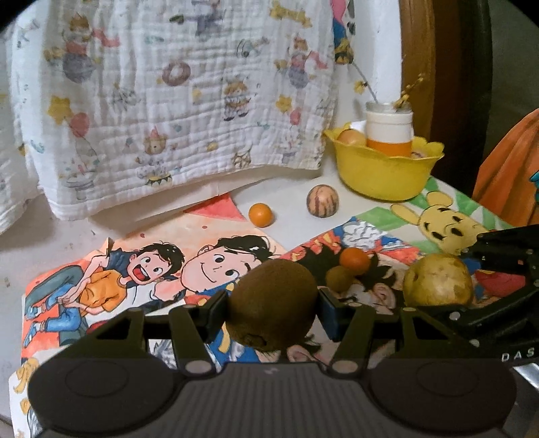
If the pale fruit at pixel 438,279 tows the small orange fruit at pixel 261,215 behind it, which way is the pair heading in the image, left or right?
right
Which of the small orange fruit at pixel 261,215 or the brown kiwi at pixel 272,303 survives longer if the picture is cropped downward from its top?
the brown kiwi
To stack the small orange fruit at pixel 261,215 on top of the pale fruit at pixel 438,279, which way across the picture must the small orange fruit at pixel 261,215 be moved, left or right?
right
